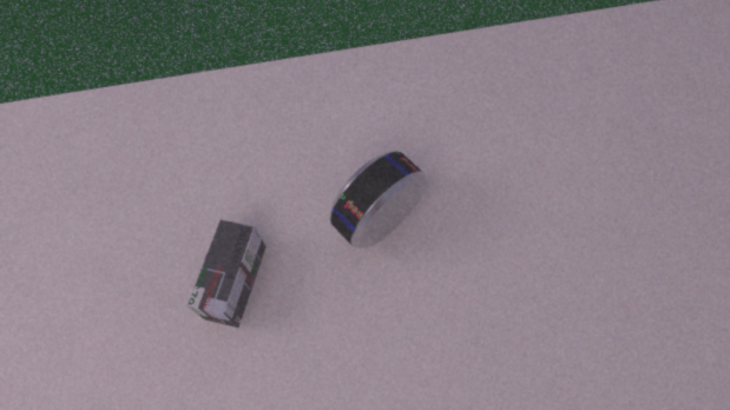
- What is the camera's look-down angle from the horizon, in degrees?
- 66 degrees
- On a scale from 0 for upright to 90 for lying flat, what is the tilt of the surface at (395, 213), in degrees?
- 0 degrees
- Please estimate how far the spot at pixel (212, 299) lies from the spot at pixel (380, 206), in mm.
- 147 millimeters
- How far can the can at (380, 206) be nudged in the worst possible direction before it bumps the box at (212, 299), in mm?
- 60 millimeters
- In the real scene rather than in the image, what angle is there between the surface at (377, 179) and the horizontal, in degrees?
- 2 degrees
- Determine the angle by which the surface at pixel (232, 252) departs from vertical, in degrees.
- 90 degrees
